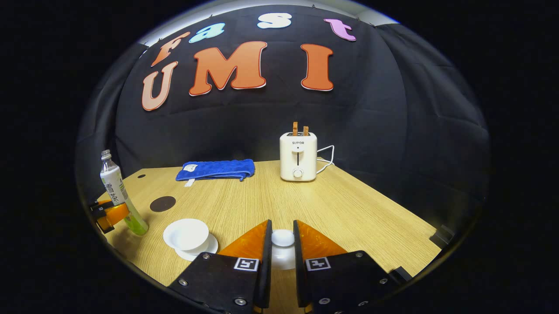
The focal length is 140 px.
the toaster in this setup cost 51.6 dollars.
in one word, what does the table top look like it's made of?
wood
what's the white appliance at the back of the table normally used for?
toasting bread
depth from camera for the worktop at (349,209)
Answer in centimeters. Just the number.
28.6
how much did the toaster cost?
the toaster cost 51.6 dollars.
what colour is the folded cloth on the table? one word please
blue
